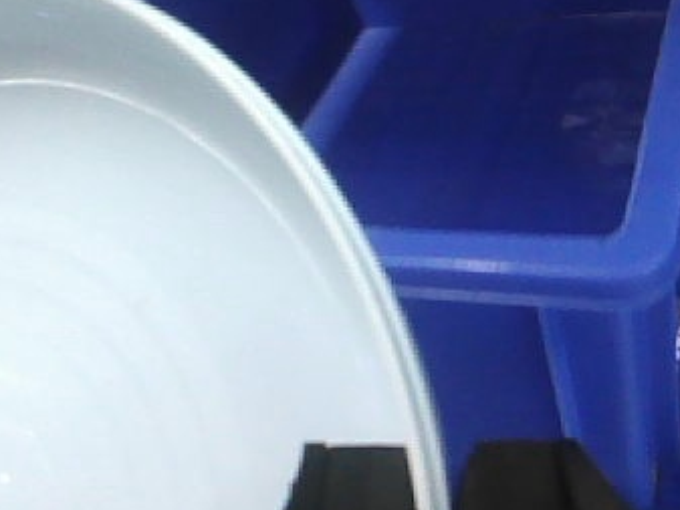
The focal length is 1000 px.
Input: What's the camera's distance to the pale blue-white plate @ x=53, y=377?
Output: 16.4cm
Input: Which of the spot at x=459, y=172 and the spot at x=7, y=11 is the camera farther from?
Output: The spot at x=459, y=172
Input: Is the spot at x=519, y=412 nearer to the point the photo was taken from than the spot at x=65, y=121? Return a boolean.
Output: False
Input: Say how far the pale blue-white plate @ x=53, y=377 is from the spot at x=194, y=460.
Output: 2.8cm
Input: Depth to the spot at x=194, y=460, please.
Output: 15.3cm
